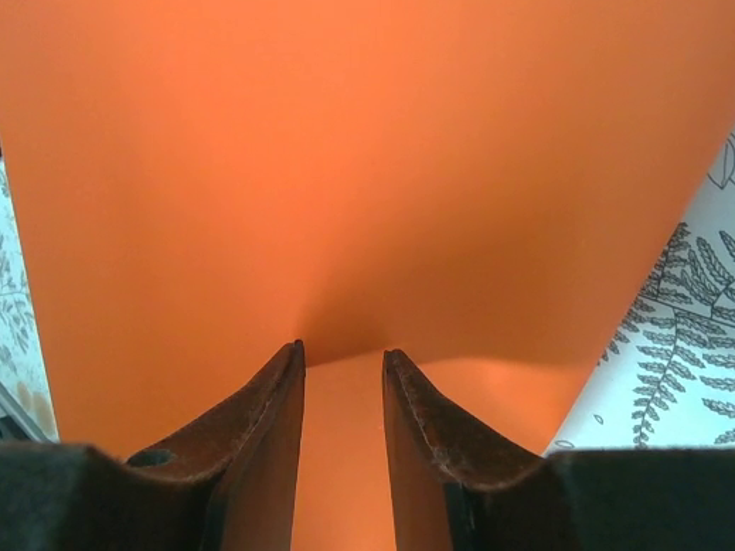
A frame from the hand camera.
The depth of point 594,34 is 13.5 centimeters.
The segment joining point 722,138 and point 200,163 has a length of 13.5 centimeters.
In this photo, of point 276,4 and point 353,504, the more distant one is point 353,504.
